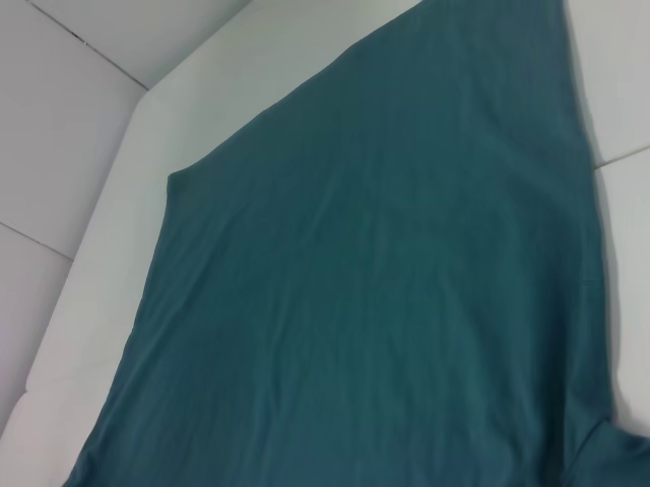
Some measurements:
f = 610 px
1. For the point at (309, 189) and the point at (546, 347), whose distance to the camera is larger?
the point at (309, 189)
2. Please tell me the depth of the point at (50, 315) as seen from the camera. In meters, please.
approx. 0.935 meters
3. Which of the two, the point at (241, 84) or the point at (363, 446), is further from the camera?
the point at (241, 84)
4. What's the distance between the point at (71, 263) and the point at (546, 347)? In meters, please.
approx. 0.846 meters
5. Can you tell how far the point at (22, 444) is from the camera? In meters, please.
approx. 0.757 meters
